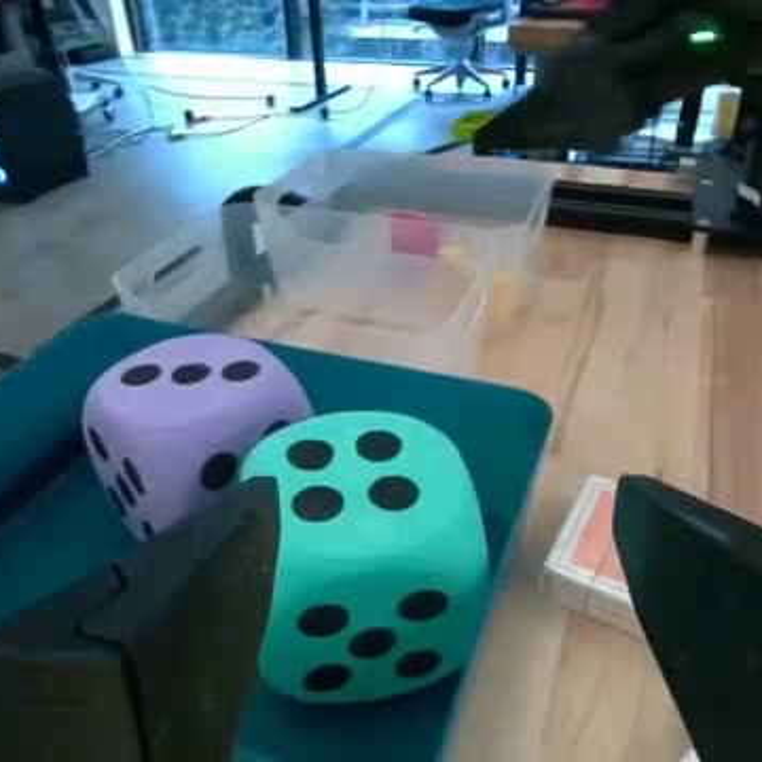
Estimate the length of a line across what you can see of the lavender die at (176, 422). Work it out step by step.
True span ≈ 9.7 cm
Edges: (96, 474), (278, 359)
Span in the image = √((278 - 96)² + (474 - 359)²) = 215 px
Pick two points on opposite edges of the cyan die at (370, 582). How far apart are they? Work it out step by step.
True span ≈ 10.5 cm
Edges: (356, 412), (381, 699)
Span in the image = √((381 - 356)² + (699 - 412)²) = 288 px
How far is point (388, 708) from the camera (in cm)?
25.3
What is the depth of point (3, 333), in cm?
227.0
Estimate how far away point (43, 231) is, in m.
2.975
